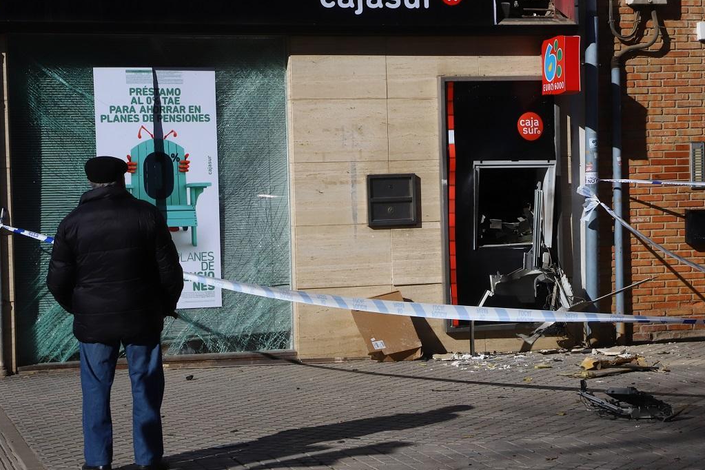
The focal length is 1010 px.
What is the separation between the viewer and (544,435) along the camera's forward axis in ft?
22.0

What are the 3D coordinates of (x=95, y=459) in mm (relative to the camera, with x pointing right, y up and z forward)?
(-1460, -1275, 5764)

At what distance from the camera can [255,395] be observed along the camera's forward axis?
8.43m

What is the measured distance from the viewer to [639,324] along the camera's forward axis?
35.2 feet

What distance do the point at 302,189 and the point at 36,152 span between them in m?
2.52

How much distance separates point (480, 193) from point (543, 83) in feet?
4.24

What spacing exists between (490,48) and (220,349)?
13.4ft

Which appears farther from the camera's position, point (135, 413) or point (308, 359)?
point (308, 359)

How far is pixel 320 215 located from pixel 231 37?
195cm

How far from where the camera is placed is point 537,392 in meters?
8.24

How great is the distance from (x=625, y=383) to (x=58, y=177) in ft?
18.1

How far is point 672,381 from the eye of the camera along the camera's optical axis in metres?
8.59

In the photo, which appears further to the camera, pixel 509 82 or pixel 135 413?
pixel 509 82

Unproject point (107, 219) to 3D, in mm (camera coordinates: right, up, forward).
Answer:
(-1389, 88, 5734)

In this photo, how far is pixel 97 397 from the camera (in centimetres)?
572

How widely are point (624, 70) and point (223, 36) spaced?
4.20m

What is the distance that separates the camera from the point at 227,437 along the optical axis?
6.84 m

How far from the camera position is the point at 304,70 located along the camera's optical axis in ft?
32.4

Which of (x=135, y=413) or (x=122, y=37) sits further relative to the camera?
(x=122, y=37)

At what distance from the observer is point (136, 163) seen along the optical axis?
31.9ft

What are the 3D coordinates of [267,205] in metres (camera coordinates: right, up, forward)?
(-0.85, 0.29, 10.07)
